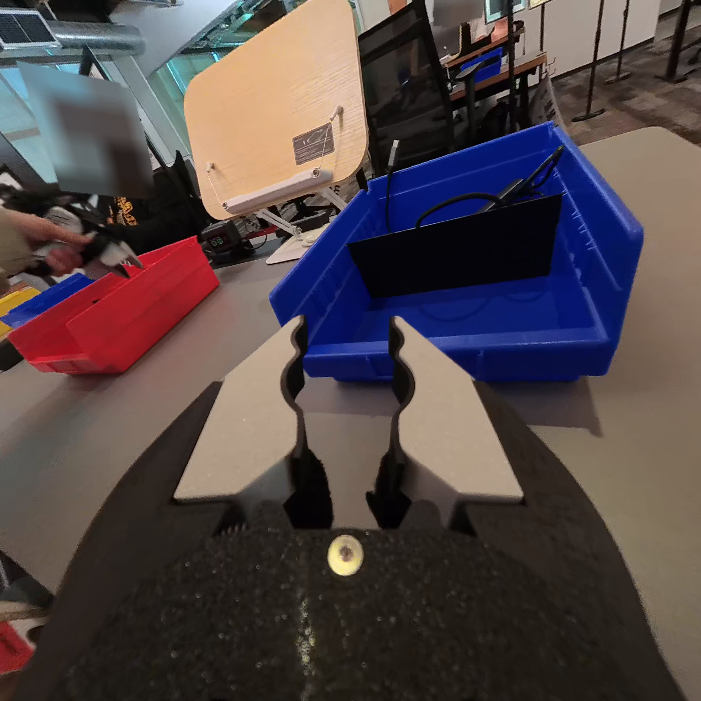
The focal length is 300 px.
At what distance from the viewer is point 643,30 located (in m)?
4.146

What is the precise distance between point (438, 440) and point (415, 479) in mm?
11

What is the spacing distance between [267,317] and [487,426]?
0.404 metres

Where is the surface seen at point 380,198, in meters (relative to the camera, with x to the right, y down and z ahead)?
(0.042, -0.210, 0.411)

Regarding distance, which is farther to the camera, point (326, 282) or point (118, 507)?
point (326, 282)

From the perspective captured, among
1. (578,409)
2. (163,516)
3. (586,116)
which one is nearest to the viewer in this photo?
(163,516)

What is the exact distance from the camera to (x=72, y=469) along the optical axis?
0.329 meters

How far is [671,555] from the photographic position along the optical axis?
0.414 feet

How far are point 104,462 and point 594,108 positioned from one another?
14.857 feet

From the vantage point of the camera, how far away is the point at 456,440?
74mm

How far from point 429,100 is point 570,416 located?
1.796 m

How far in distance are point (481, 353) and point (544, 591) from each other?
0.149m

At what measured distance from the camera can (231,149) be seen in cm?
51.9

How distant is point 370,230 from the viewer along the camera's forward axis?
383 mm

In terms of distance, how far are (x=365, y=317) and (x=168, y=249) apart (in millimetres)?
530

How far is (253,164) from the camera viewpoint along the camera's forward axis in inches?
19.95

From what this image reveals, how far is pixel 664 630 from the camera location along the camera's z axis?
113 millimetres

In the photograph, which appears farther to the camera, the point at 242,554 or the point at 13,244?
the point at 13,244

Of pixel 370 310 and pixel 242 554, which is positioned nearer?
pixel 242 554

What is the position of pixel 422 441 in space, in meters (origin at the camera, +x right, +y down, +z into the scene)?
(0.018, 0.022, 0.074)

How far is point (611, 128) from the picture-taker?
7.763ft

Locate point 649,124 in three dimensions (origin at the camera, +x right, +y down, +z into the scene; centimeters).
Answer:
(218.7, -165.3, 216.8)

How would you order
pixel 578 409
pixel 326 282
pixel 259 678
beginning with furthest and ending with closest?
1. pixel 326 282
2. pixel 578 409
3. pixel 259 678
